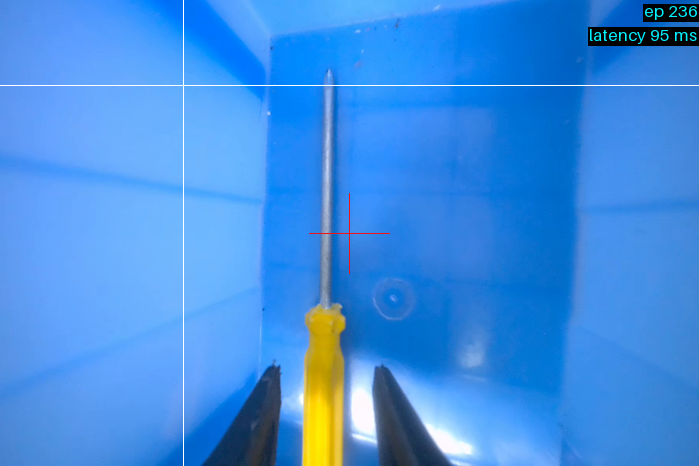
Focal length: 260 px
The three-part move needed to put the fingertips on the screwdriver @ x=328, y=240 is 0.000 m to the left, 0.031 m up and 0.042 m forward.
